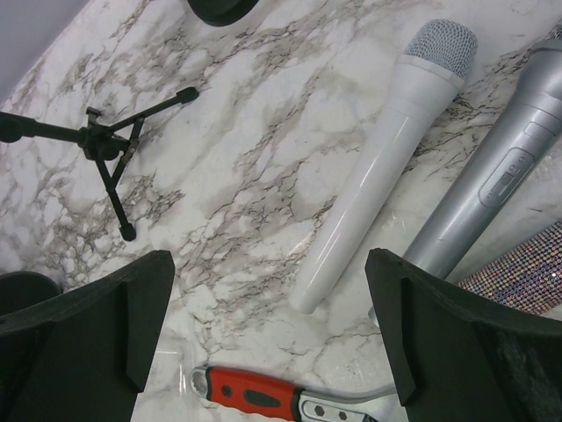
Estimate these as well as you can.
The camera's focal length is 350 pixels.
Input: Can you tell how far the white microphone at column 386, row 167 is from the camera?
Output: It's about 9.5 inches away.
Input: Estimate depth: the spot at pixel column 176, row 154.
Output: Depth: 15.6 inches.
